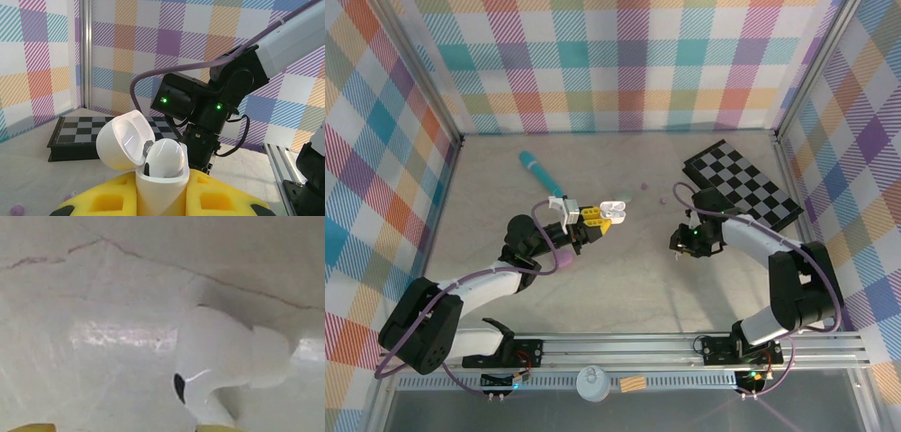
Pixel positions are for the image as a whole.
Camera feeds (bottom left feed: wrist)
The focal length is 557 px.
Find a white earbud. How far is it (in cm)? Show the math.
Pixel: (226, 359)
Edge pixels: (176, 354), (267, 387)
Size in the image = sqrt((267 - 176)^2 + (387 - 354)^2) = 97 px
Physical size: about 2.0 cm
Depth = focal length * physical size / size in the image = 557 * 2.0 / 97 = 11.5 cm
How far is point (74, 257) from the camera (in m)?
0.130
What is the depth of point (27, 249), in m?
0.135
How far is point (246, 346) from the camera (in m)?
0.107
